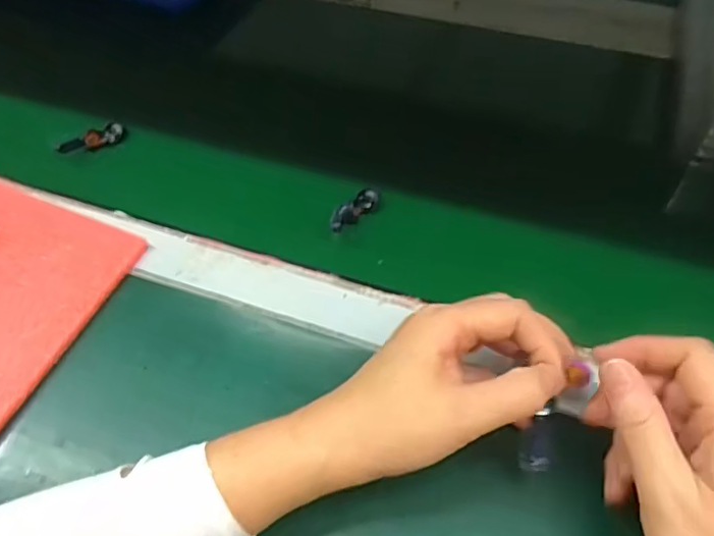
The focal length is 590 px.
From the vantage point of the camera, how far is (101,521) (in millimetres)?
242

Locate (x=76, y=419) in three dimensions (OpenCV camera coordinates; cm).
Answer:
(-15.7, 8.5, 33.0)

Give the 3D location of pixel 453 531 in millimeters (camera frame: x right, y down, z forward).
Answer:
(47, 129, 288)

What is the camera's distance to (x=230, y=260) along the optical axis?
1.272 feet

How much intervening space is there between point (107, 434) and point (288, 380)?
0.104 metres

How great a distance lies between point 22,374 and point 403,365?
0.746 ft

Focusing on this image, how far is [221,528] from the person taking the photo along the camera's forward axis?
24.6 centimetres

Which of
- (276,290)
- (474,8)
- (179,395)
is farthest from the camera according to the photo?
(474,8)

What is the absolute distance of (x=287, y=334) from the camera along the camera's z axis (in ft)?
1.159

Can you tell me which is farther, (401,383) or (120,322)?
(120,322)

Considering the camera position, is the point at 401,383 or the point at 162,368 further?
the point at 162,368

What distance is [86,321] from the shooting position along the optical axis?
360 millimetres

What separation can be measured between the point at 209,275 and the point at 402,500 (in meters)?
0.184

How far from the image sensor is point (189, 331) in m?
0.357

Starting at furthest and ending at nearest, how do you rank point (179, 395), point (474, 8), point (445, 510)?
point (474, 8)
point (179, 395)
point (445, 510)

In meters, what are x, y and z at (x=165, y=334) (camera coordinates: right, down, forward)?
(-0.116, 0.040, 0.356)

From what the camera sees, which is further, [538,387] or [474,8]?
[474,8]

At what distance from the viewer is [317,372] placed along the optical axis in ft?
1.116

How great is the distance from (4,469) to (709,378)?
348 millimetres

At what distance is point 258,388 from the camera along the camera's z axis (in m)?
0.336

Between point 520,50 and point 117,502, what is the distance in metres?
0.530

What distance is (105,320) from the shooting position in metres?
0.362
